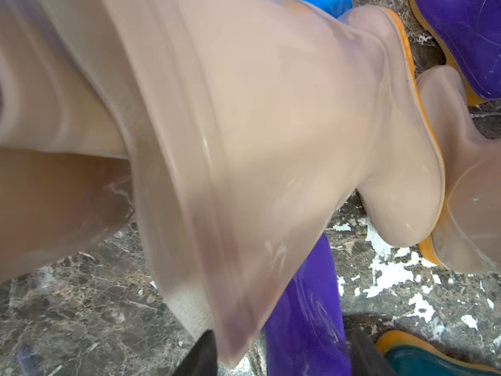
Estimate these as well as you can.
move to the toppled beige boot near (261, 98) in tool frame	0.8 cm left; 7.4 cm up; 3.6 cm forward.
